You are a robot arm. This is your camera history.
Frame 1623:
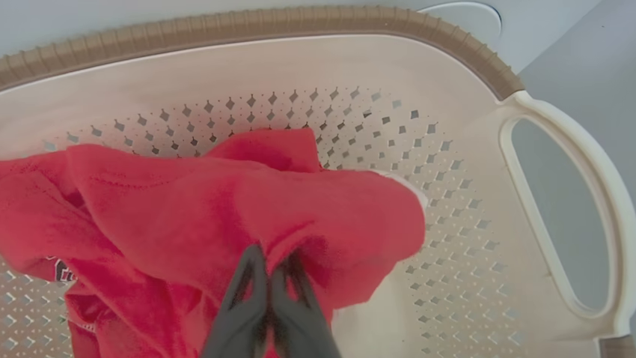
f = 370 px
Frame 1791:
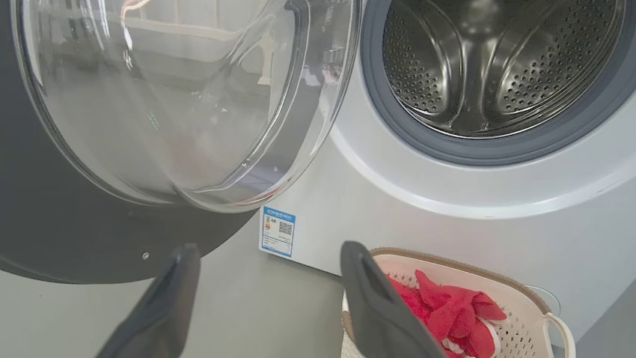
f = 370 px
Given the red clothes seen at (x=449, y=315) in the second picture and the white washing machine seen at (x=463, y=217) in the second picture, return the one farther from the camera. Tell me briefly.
The white washing machine, by depth.

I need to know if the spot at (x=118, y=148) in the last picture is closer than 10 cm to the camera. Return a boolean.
False

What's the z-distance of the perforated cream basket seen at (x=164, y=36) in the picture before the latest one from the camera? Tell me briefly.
Around 15.6 cm.

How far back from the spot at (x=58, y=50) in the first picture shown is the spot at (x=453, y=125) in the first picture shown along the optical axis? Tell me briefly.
Approximately 5.0 cm.

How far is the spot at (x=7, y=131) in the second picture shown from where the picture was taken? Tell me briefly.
Its depth is about 18.8 cm.

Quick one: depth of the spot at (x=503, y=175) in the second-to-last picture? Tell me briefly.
The depth is 18.3 cm.

